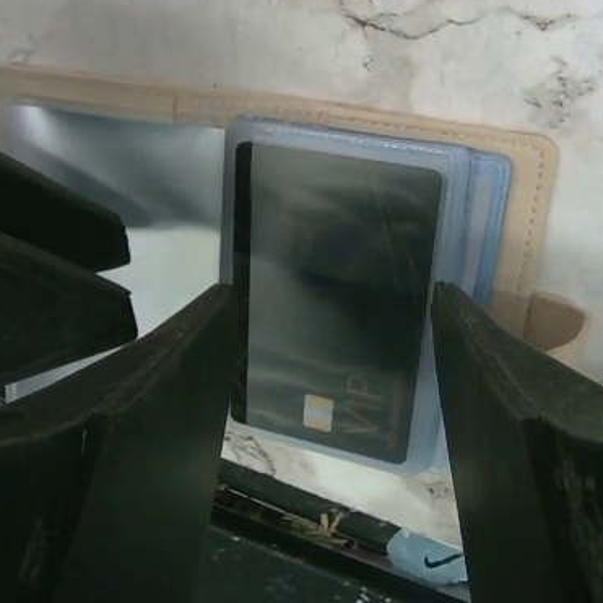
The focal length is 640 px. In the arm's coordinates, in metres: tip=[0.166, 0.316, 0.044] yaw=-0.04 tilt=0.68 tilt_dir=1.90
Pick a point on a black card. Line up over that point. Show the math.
Black card: at (334, 229)
Spot straight below the gripper: (355, 274)
Error right in the picture: about -0.005 m
Error up in the picture: about 0.012 m
Picture right, in the arm's axes = (cos(yaw), sin(yaw)) = (cos(-0.04), sin(-0.04)) = (0.999, -0.040)
Picture up, in the arm's axes = (-sin(yaw), cos(yaw)) = (0.040, 0.999)
Move = error right * picture right + error up * picture up = -0.005 * (0.999, -0.040) + 0.012 * (0.040, 0.999) = (-0.005, 0.012) m
Goal = tip + move = (0.166, 0.316) + (-0.005, 0.012) = (0.161, 0.328) m
Distance to move = sqrt((-0.005)^2 + 0.012^2) = 0.013 m
Lined up before the move (within 0.02 m)? 0.013 < 0.02, so yes
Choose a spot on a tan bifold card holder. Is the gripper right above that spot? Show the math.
Tan bifold card holder: at (540, 317)
Spot straight below the gripper: (355, 274)
Error right in the picture: about 0.048 m
Error up in the picture: about -0.013 m
Picture right, in the arm's axes = (cos(yaw), sin(yaw)) = (cos(-0.04), sin(-0.04)) = (0.999, -0.040)
Picture up, in the arm's axes = (-sin(yaw), cos(yaw)) = (0.040, 0.999)
Move = error right * picture right + error up * picture up = 0.048 * (0.999, -0.040) + (-0.013) * (0.040, 0.999) = (0.047, -0.015) m
Goal = tip + move = (0.166, 0.316) + (0.047, -0.015) = (0.213, 0.301) m
Distance to move = sqrt(0.047^2 + (-0.015)^2) = 0.049 m
Lined up (within 0.02 m)? 0.049 >= 0.02, so no
